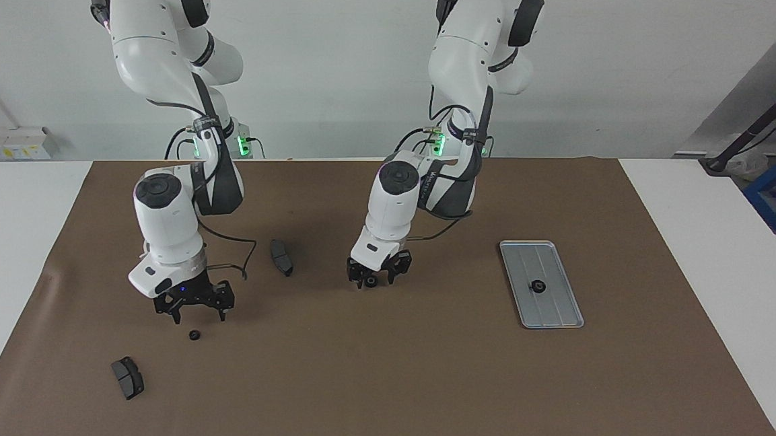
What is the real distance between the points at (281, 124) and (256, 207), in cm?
89.6
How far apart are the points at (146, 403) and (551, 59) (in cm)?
185.8
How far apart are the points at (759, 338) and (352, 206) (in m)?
1.001
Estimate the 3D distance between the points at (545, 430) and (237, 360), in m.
0.638
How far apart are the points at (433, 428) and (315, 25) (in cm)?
141.1
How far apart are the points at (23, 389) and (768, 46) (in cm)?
277.0
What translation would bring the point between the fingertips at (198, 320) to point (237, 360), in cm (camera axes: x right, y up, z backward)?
8.2, -8.4, 0.2
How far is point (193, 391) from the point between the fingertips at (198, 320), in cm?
14.2
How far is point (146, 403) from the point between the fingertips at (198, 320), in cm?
18.5
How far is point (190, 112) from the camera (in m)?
0.743
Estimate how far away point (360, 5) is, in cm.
149.2
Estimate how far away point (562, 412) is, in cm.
83.3
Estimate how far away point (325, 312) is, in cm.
94.9
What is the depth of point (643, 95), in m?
1.858
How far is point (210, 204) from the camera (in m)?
0.749
